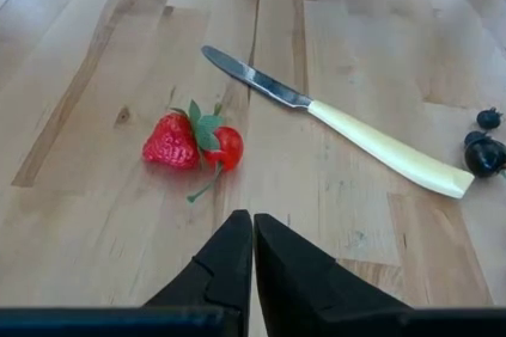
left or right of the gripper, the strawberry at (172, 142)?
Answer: The lateral correction needed for the strawberry at (172, 142) is to the left.
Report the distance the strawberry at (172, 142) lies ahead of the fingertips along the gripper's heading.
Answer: The approach depth from the fingertips to the strawberry at (172, 142) is about 11.4 centimeters.
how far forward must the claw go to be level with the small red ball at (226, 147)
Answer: In the pointing direction, the distance still to close between the jaws and the small red ball at (226, 147) is 11.8 centimeters.
